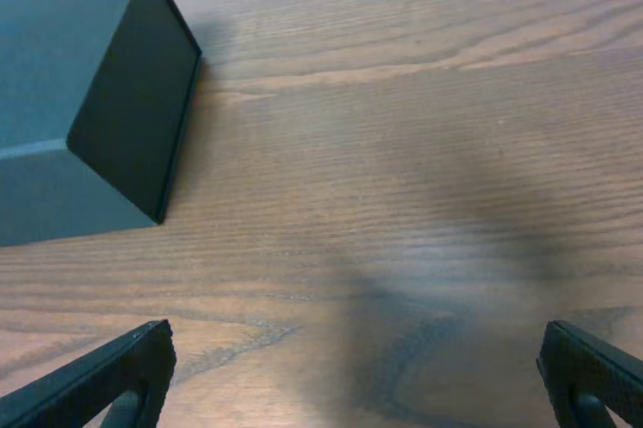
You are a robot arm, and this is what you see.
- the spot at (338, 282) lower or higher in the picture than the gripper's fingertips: higher
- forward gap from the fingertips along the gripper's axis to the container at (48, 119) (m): 0.123
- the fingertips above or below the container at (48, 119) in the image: below
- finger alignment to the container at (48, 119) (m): left 0.156, then up 0.034
